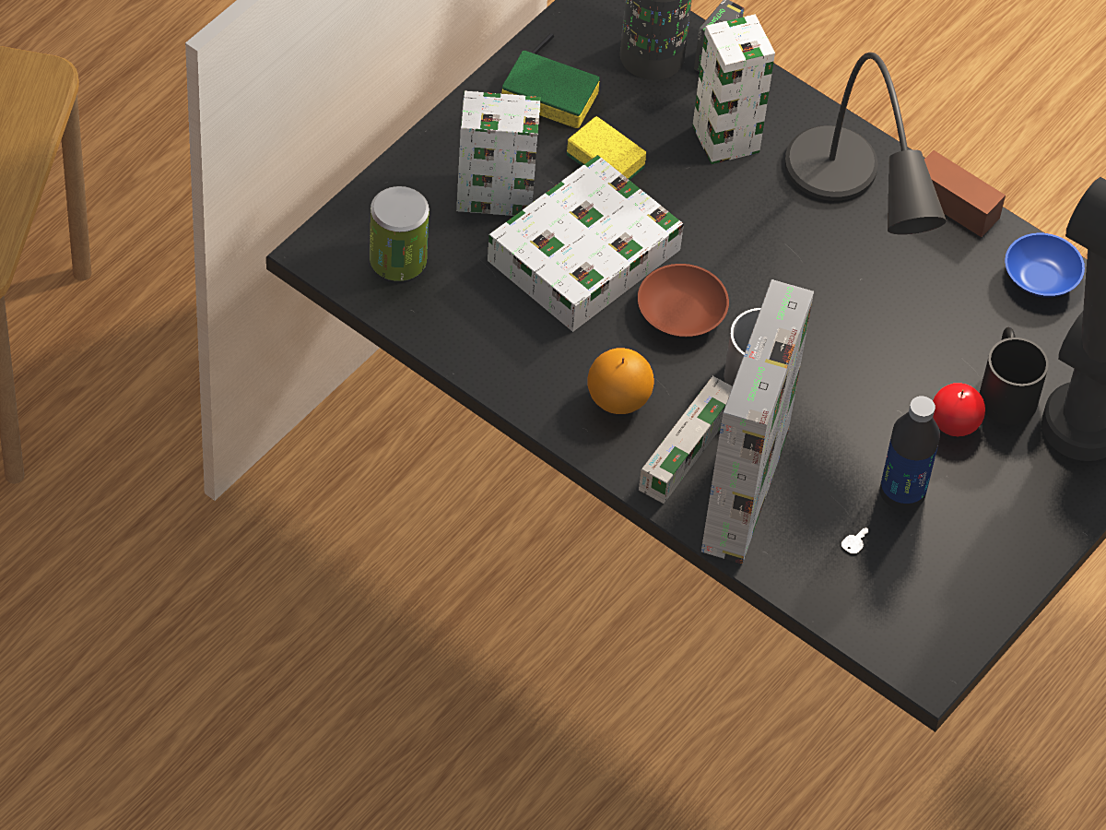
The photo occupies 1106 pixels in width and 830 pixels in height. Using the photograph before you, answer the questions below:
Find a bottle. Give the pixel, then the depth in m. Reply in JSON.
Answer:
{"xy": [911, 456], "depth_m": 4.389}

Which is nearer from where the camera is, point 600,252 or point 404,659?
point 600,252

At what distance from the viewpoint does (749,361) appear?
423.6 cm

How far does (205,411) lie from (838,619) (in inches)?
43.06

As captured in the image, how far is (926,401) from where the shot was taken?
4356 millimetres

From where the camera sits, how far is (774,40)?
18.991 ft

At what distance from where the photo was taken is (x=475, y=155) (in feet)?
15.178

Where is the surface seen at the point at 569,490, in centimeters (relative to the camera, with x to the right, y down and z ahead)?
(2.3, 10.9, 525.3)

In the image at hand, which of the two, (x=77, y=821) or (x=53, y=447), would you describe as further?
(x=53, y=447)

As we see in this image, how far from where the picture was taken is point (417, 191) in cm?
459.9

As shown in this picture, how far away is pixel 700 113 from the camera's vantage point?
4783 mm

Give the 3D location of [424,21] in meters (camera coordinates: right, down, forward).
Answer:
(-0.174, -0.533, 4.891)

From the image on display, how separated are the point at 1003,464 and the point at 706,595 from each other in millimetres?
744

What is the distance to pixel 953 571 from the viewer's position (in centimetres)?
443.1

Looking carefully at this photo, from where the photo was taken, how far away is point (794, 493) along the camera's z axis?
448.6 cm

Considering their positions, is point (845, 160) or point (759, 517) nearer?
point (759, 517)

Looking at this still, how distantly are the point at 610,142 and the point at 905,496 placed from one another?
2.161ft

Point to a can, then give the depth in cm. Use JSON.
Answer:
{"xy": [398, 233], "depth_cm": 456.4}

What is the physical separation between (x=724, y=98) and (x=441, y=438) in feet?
2.784
